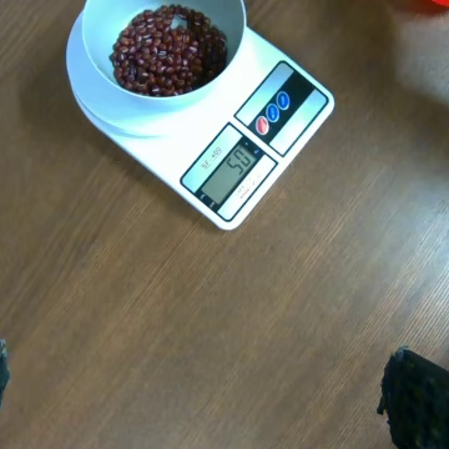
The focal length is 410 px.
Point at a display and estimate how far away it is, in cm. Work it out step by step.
Pixel: (232, 170)
Opposite edges: (209, 197), (248, 151)
Size in pixels = sqrt((248 - 209)**2 + (197 - 151)**2) = 60 px
Actual size ~ 5.1 cm
Depth = focal length * actual size / size in pixels = 410 * 5.1 / 60 = 34.9 cm
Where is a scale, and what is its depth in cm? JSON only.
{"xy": [218, 145], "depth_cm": 34.3}
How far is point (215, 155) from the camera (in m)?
0.343
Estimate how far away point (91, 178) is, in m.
0.365
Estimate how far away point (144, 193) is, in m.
0.361
